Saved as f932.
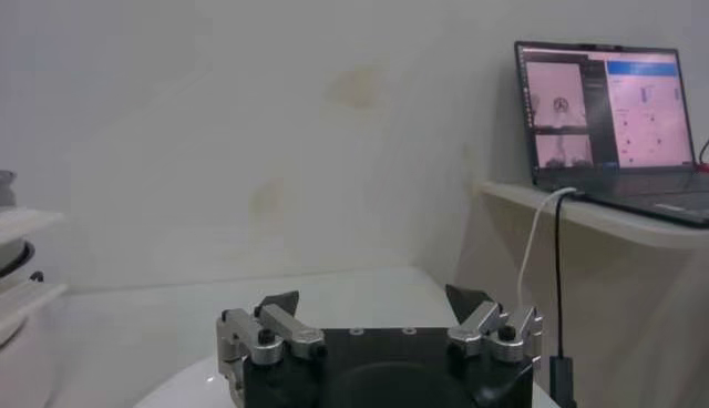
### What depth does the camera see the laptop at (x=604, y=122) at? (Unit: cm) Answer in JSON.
{"answer_cm": 66.0}

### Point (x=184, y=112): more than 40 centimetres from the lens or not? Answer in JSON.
{"answer": true}

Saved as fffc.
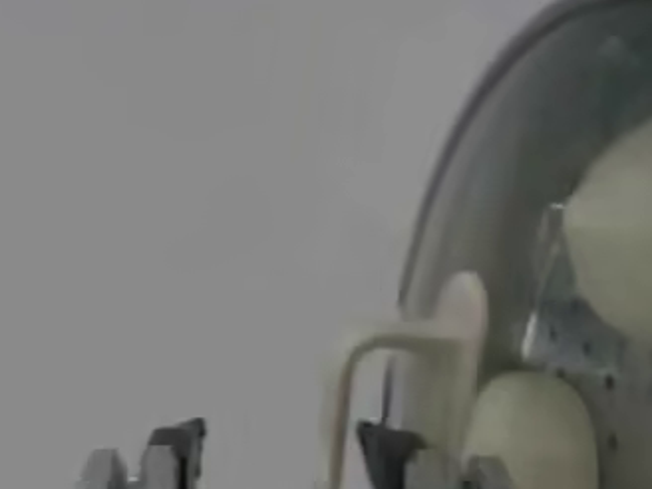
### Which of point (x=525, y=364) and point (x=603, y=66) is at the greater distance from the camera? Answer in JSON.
{"answer": "point (x=525, y=364)"}

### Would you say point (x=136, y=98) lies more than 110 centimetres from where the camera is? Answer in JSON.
{"answer": false}

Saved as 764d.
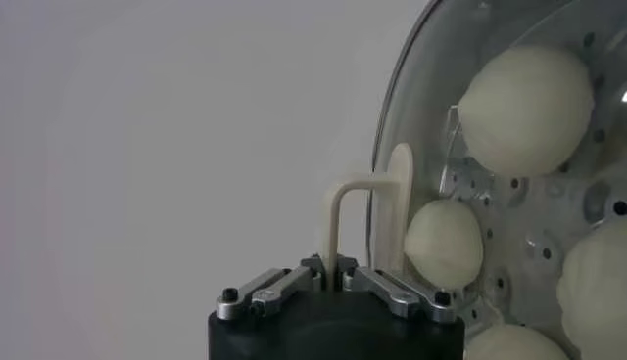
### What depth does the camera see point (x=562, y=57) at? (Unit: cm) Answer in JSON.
{"answer_cm": 17.1}

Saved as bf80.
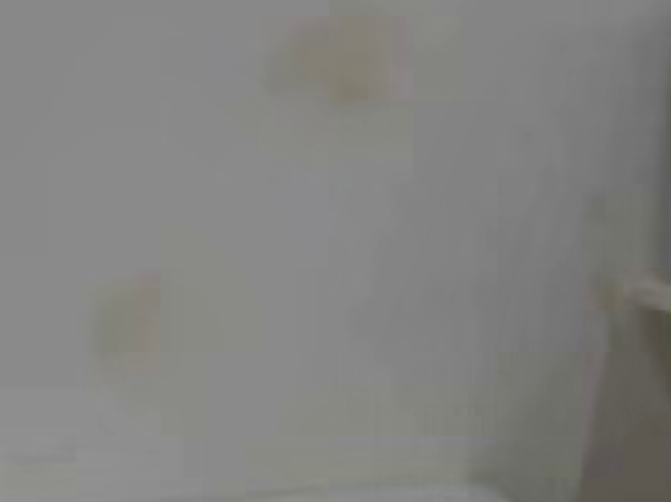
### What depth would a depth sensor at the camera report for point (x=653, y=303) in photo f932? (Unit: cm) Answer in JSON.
{"answer_cm": 79.2}

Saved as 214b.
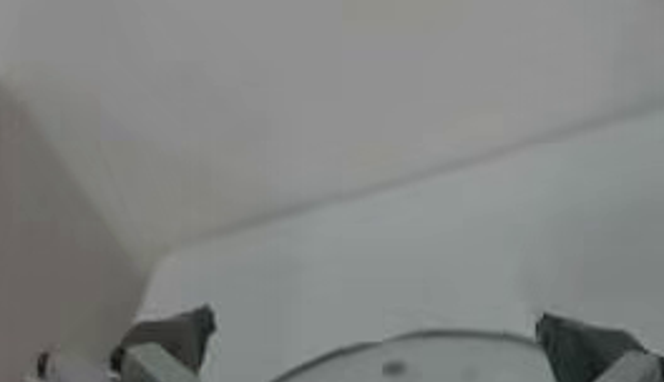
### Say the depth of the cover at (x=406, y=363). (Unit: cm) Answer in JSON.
{"answer_cm": 50.3}

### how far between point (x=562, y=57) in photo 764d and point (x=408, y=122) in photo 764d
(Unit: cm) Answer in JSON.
{"answer_cm": 11.8}

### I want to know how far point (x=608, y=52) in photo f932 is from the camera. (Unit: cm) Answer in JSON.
{"answer_cm": 68.0}

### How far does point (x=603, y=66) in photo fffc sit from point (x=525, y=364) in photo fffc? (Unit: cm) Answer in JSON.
{"answer_cm": 14.7}

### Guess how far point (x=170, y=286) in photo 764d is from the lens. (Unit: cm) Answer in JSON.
{"answer_cm": 48.8}

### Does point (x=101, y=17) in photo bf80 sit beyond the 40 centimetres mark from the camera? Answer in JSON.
{"answer": true}

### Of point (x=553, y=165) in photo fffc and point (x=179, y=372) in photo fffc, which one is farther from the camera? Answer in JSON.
{"answer": "point (x=179, y=372) in photo fffc"}

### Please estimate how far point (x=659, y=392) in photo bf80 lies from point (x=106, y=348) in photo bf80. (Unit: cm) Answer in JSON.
{"answer_cm": 45.7}

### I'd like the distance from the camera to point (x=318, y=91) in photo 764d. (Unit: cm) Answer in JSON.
{"answer_cm": 46.4}

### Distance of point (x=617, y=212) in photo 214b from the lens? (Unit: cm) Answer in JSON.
{"answer_cm": 57.8}

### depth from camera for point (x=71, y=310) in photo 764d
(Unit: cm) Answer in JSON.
{"answer_cm": 48.1}

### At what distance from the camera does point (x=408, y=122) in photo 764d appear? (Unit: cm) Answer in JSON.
{"answer_cm": 27.4}

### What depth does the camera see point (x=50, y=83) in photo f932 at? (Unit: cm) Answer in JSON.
{"answer_cm": 52.2}

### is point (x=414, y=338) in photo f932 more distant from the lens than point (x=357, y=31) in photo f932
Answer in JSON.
{"answer": false}

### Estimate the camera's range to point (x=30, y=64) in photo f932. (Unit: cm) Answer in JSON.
{"answer_cm": 51.2}

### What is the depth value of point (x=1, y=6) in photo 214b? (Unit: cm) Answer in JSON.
{"answer_cm": 67.4}

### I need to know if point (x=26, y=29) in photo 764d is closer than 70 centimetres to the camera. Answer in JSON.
{"answer": true}

